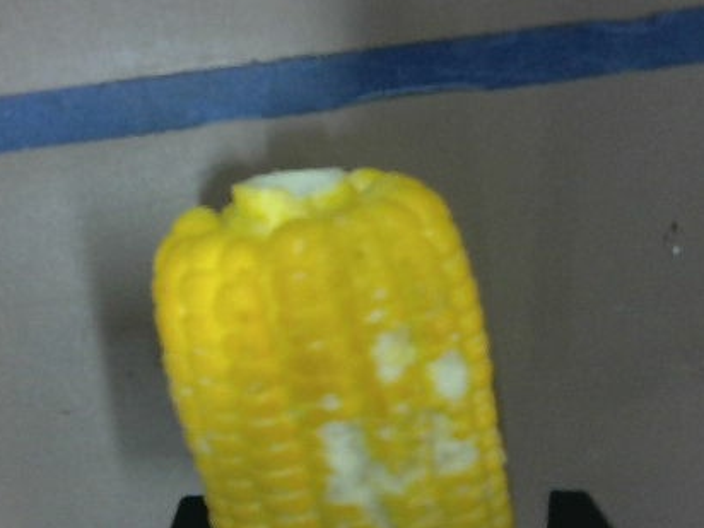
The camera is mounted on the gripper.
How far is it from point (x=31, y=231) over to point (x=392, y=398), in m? 0.079 metres
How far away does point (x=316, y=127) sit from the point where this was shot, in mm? 146 millimetres
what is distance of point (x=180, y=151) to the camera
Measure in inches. 5.8 inches
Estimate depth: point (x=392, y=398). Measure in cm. 11.6 centimetres
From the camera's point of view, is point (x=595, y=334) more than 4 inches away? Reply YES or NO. YES
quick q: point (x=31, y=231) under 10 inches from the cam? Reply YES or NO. YES
